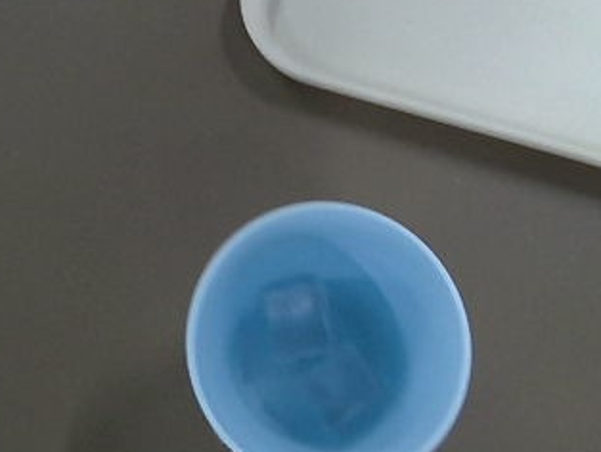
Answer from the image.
Say which is nearer to the lens: the spot at pixel (301, 27) or the spot at pixel (236, 376). -> spot at pixel (236, 376)
distance from camera to the spot at pixel (368, 79)? (Unit: centimeters) -> 34.5
Is the spot at pixel (395, 98) less than 20 cm from the camera? True or false? -> false
Roughly how far is the spot at pixel (355, 146) from the spot at pixel (301, 27) in the actual scene? (Unit: centimeters) -> 5.2
Tell me the distance between the camera and the spot at pixel (355, 146). (Unit: centimeters) -> 34.1
Measure the straight-line distance from the spot at pixel (368, 79) to the spot at pixel (525, 414). (Unit: centimeters) -> 13.5
